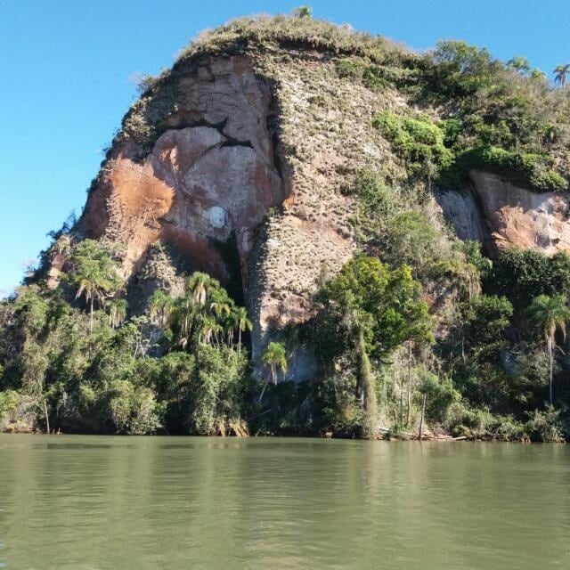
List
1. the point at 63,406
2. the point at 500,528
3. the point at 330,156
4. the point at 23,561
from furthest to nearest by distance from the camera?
the point at 330,156 > the point at 63,406 > the point at 500,528 > the point at 23,561

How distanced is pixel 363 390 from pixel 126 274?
26189 mm

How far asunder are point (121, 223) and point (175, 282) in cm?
803

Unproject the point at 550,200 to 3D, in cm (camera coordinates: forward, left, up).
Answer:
(5075, -2042, 646)

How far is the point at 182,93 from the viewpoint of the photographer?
57.6 m

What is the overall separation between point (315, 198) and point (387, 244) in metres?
6.51

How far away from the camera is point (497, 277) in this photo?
159 ft

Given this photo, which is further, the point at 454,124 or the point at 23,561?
the point at 454,124

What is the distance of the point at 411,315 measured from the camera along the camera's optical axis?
3919 cm

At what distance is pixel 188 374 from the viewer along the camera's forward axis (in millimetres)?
42344

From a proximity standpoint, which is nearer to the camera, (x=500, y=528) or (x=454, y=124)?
(x=500, y=528)

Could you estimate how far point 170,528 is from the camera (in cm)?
983

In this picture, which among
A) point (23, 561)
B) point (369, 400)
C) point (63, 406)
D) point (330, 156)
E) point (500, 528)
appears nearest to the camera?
point (23, 561)

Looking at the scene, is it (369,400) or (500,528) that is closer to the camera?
(500,528)

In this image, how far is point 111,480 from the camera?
15.7 meters

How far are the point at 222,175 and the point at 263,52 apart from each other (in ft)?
35.3

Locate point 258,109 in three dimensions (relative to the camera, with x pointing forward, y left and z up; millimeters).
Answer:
(54469, 2166, 14498)

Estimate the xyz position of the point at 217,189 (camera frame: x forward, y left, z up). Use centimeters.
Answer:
(5578, 568, 808)

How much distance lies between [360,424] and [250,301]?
13888mm

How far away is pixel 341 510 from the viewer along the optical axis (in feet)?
37.8

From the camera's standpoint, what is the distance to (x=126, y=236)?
56188mm

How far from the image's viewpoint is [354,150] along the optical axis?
5272cm

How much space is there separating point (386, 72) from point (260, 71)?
1217 centimetres
